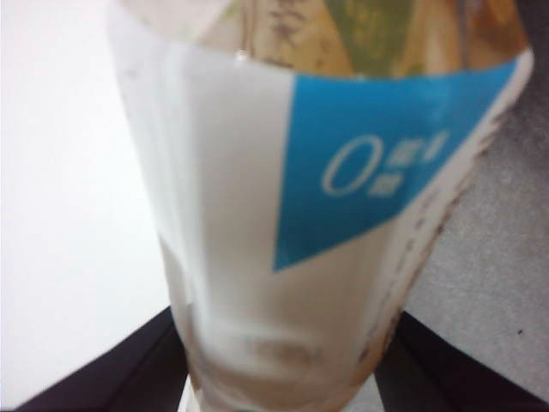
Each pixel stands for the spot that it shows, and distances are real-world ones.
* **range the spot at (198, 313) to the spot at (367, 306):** 0.047 m
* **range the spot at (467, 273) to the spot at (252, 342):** 0.273 m
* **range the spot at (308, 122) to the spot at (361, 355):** 0.118 m
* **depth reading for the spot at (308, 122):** 0.182 m
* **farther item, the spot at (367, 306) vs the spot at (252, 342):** the spot at (367, 306)
